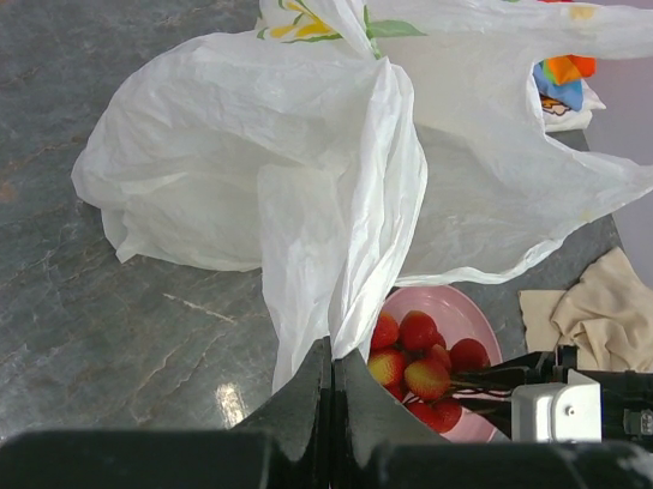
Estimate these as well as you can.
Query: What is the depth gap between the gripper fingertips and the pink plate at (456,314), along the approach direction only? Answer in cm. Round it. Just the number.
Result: 24
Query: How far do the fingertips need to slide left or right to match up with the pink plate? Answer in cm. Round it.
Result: 14 to the right
